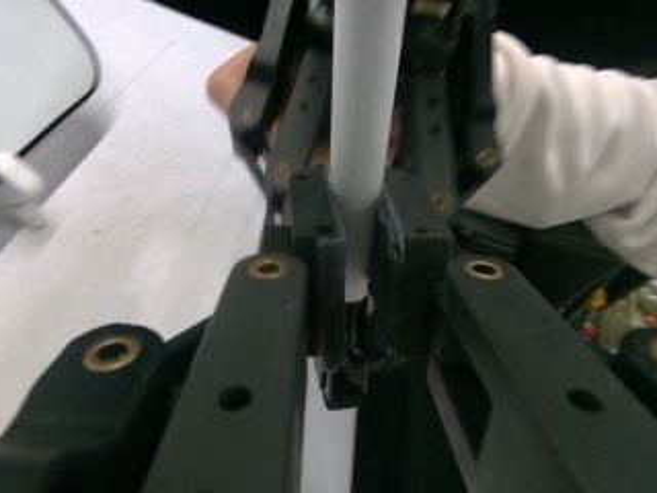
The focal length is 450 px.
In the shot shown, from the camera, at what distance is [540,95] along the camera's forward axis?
0.254 m

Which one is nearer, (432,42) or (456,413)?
(456,413)

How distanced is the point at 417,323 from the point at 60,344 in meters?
0.171

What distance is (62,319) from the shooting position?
200 millimetres

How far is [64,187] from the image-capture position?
0.249 meters

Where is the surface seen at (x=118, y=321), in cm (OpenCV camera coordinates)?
(-10.0, 3.5, 20.8)

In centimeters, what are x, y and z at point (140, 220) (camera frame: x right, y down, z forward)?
(-10.8, -1.5, 25.4)

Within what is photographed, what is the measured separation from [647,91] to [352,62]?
10.64 inches

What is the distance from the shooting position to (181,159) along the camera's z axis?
0.988 ft

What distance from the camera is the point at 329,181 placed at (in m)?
0.106

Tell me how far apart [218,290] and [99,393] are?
0.190m

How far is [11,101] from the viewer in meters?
0.215

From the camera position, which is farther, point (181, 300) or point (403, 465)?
point (181, 300)

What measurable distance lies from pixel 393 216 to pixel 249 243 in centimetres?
19.2

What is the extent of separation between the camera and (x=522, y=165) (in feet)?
0.895

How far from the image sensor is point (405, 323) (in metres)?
0.092

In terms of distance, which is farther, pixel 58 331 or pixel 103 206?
pixel 103 206

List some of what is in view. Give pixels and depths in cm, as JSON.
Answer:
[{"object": "barrel", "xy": [364, 124], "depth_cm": 9.2}]
